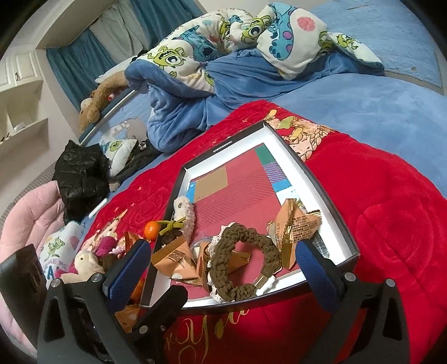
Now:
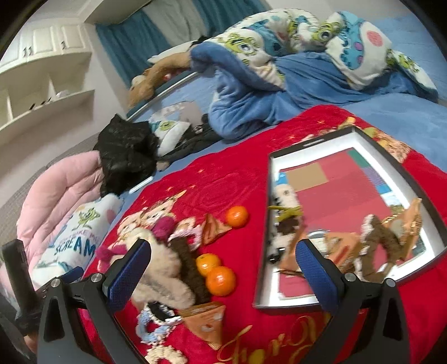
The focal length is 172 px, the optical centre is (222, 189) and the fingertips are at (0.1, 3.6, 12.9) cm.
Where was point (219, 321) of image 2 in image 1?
[135, 321]
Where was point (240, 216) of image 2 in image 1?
[154, 229]
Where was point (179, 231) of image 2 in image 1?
[115, 249]
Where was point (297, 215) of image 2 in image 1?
[181, 227]
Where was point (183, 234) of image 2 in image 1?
[118, 251]
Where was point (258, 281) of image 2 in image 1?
[147, 286]
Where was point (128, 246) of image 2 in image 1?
[75, 267]
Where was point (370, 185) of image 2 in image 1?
[267, 183]
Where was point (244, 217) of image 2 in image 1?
[156, 230]
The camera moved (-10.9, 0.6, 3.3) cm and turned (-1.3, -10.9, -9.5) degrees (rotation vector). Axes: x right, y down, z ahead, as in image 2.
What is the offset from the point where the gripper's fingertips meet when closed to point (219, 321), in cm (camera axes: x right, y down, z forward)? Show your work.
Match in image 1: (135, 321)
Lens distortion: too large to triangulate
Depth ~ 15.1 cm
Right of the camera ~ -0.3 cm
Down from the camera ~ 14.7 cm
Offset = (right, down, depth) - fingertips = (-0.3, 14.7, 15.1) - (0.1, 3.6, 12.9) = (-0.4, 11.1, 2.2) cm
Between the fingers? no
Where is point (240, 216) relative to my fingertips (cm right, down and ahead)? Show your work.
Match in image 1: (154, 229)
Lens distortion: too large to triangulate
Depth ~ 28.3 cm
Right of the camera = (x - centre x) * depth / focal length = (240 - 222) * 28.3 / 172 = 3.0 cm
Down from the camera = (y - centre y) * depth / focal length = (216 - 189) * 28.3 / 172 = 4.4 cm
Offset = (right, down, depth) - fingertips = (3.0, 4.4, 28.3) - (0.1, 3.6, 12.9) = (2.9, 0.8, 15.4) cm
Between the fingers? no
